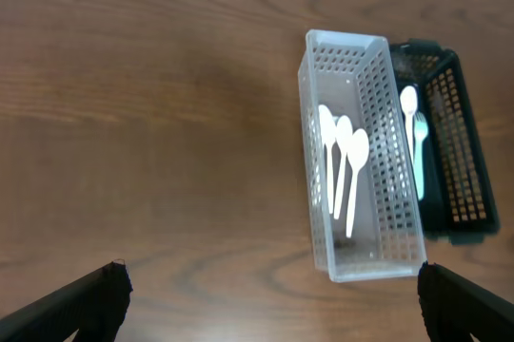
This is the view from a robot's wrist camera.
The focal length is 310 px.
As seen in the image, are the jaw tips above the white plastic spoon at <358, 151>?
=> no
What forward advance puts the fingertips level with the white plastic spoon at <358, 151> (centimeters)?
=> 37.8
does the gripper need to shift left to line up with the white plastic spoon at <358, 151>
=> no
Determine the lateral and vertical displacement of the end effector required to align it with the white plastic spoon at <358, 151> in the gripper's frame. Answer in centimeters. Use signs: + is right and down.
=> 13.7, 11.3
